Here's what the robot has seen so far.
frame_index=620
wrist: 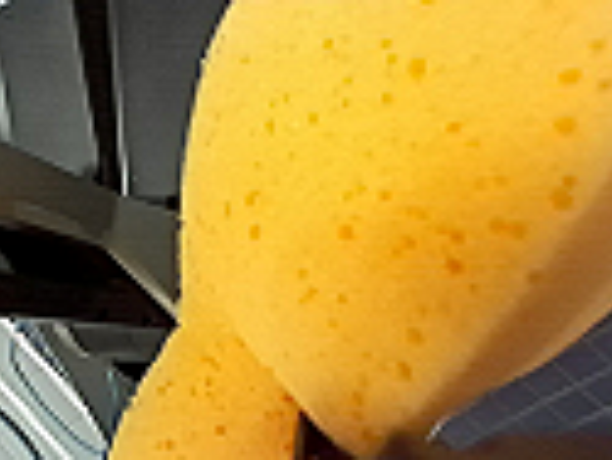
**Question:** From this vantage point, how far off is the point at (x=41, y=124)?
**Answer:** 16.8 inches

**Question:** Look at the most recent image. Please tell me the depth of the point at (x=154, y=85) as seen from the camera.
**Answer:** 16.2 inches

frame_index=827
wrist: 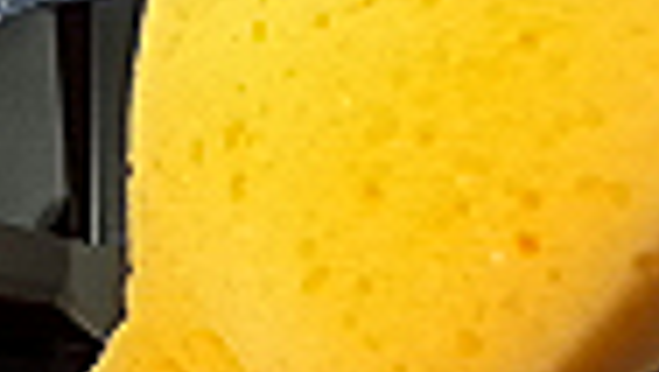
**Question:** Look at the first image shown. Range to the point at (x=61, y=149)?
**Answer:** 16.7 inches

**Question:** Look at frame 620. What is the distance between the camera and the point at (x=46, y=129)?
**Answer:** 16.8 inches

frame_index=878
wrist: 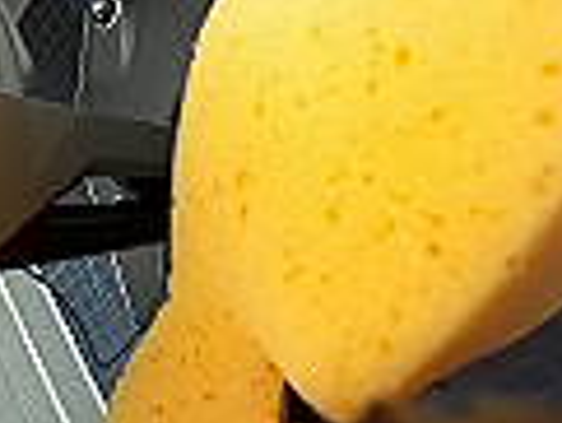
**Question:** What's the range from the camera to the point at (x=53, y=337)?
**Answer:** 38.9 inches

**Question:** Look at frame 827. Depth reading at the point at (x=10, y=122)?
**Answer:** 20.3 inches

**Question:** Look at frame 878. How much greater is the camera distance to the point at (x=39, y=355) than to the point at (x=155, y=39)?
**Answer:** 17.0 inches

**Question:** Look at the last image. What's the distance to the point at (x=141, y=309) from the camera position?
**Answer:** 20.9 inches

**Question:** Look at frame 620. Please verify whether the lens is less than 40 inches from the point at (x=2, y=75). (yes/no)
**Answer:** yes

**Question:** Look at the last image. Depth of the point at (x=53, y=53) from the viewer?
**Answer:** 40.4 inches

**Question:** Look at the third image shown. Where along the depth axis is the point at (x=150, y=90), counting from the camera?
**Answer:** 21.1 inches

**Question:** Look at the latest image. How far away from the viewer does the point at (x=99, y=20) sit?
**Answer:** 22.0 inches

